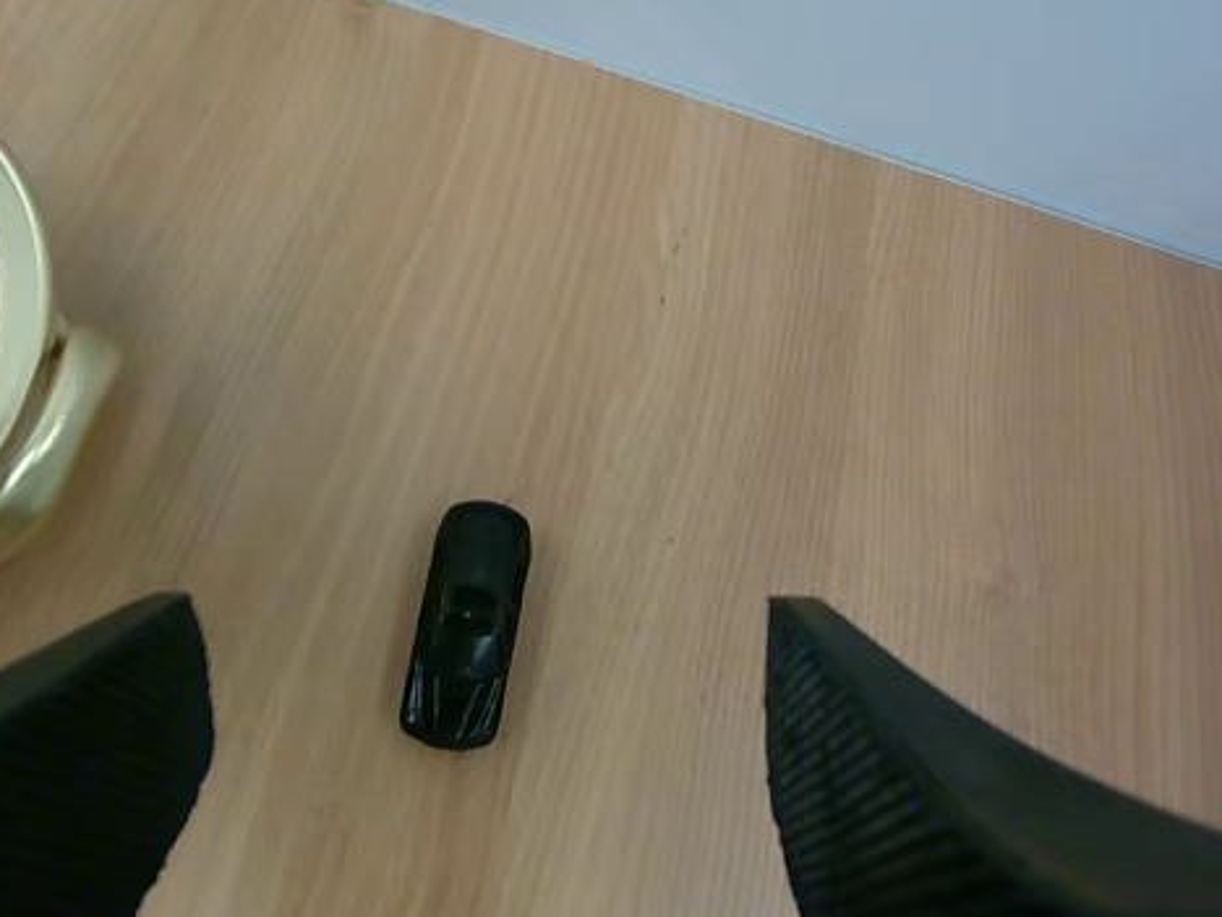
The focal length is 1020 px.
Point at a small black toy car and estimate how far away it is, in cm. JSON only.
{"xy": [481, 549], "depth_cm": 29.1}
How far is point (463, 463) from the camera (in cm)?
32.3
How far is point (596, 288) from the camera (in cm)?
36.0
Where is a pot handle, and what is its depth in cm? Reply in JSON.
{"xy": [87, 364], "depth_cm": 21.9}
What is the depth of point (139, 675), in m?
0.102
